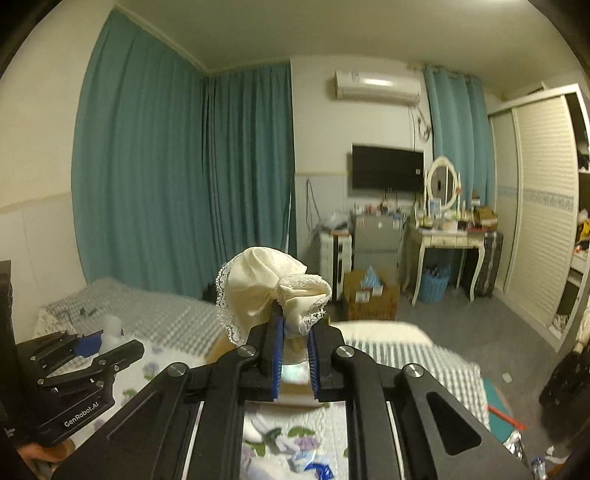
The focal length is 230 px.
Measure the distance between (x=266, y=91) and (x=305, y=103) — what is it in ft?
1.468

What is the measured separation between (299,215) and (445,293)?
5.799ft

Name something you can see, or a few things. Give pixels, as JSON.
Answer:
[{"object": "cream lace cloth", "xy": [266, 292]}]

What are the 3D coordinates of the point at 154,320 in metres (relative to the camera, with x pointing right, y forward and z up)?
(-0.448, 0.601, -0.231)

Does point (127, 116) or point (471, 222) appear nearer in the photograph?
point (127, 116)

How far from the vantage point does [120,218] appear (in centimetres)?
110.7

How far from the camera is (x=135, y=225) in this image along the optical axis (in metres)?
1.249

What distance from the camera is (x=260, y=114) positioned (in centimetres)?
204.3

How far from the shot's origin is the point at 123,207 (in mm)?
1128

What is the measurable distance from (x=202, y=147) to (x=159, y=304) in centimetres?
193.5

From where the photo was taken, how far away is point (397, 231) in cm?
181.3

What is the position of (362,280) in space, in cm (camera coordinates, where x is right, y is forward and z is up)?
(56.5, 182.3, -27.0)

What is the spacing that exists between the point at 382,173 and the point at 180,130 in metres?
1.913

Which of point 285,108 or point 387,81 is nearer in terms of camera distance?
point 387,81

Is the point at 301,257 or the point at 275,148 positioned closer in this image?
the point at 275,148

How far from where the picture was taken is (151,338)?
0.522 metres

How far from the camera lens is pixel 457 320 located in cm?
153.2

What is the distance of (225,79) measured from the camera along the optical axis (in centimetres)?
193.5
